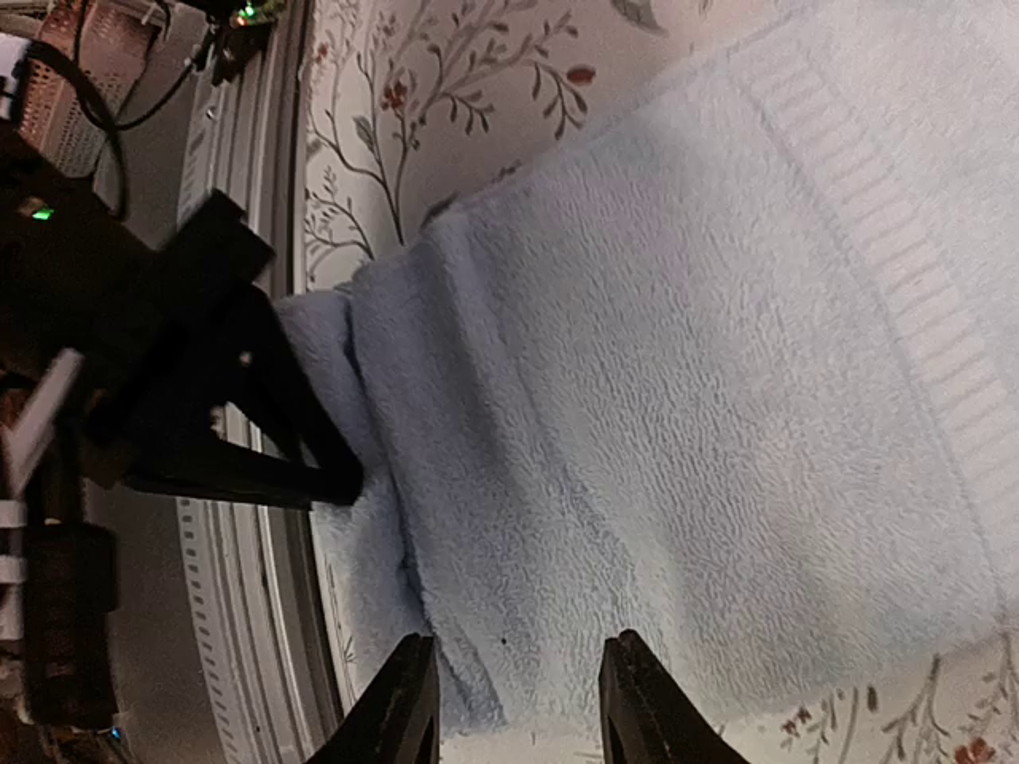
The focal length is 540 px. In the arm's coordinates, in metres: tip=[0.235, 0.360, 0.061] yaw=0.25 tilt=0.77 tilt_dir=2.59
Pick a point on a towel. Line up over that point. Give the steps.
Towel: pixel (688, 378)
Spot straight below the gripper: (645, 570)
Offset right in the image ≈ 0.013 m
Offset up in the image ≈ 0.055 m
Image right, in the arm's axes = (cos(yaw), sin(yaw)) = (cos(0.25), sin(0.25)) = (0.969, 0.247)
Image up, in the arm's axes = (-sin(yaw), cos(yaw)) = (-0.247, 0.969)
Move = offset right × image right + offset up × image up = 0.013 × (0.969, 0.247) + 0.055 × (-0.247, 0.969) = (-0.001, 0.057) m
New position = tip + move = (0.235, 0.360) + (-0.001, 0.057) = (0.234, 0.417) m
Length of the move = √((-0.001)² + 0.057²) = 0.057 m
Already lined up (within 0.02 m)? 0.057 ≥ 0.02, so no
